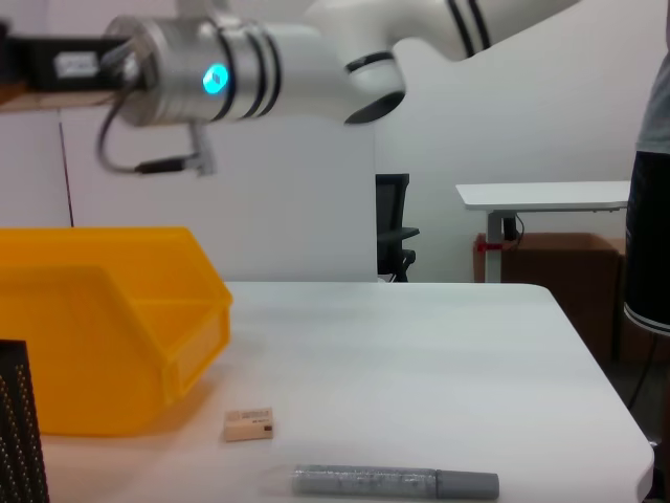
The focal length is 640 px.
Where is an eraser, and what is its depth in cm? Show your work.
Position in the image: (249, 424)
Edges: (223, 427), (272, 422)
Apparent size = sqrt((272 - 223)^2 + (427 - 422)^2) = 49 px
True size ≈ 3.1 cm
Depth = focal length * true size / apparent size = 640 * 3.1 / 49 = 40.5 cm
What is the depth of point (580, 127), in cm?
260.7
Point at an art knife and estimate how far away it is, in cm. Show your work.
Position in the image: (393, 483)
Edges: (293, 479), (498, 486)
Apparent size = sqrt((498 - 293)^2 + (486 - 479)^2) = 205 px
True size ≈ 11.0 cm
Depth = focal length * true size / apparent size = 640 * 11.0 / 205 = 34.3 cm
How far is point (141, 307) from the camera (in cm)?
52.3
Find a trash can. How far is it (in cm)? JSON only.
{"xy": [106, 326], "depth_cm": 39.6}
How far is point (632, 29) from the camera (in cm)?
251.1
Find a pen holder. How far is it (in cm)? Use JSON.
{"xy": [19, 420], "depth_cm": 28.1}
